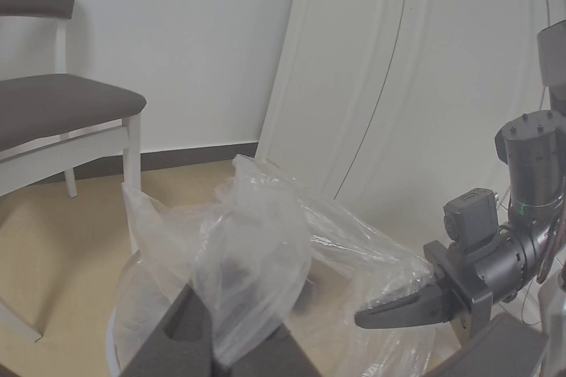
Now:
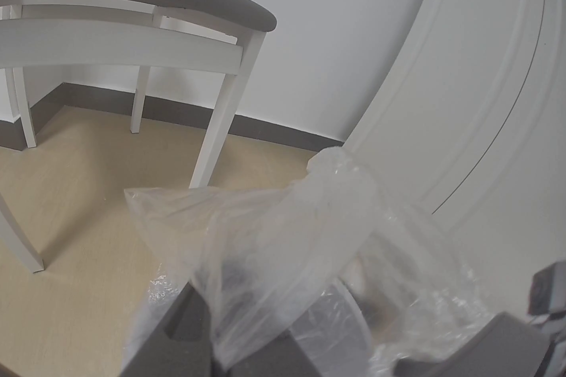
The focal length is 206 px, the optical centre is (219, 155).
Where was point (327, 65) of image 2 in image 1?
[224, 84]
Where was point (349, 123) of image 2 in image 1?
[258, 123]
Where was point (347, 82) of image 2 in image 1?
[246, 92]
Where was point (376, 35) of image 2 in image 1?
[260, 45]
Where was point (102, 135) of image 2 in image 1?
[46, 207]
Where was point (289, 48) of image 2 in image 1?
[185, 82]
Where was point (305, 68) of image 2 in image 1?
[205, 94]
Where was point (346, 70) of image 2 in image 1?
[242, 83]
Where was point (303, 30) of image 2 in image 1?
[193, 62]
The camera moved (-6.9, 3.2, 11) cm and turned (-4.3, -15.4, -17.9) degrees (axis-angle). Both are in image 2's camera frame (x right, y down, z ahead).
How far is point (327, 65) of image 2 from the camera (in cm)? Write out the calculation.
Same point in image 1: (224, 84)
Lens distortion: too large to triangulate
Depth by eye ≈ 73.0 cm
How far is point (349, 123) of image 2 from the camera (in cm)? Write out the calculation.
Same point in image 1: (258, 123)
Lens distortion: too large to triangulate
Depth by eye ≈ 93.5 cm
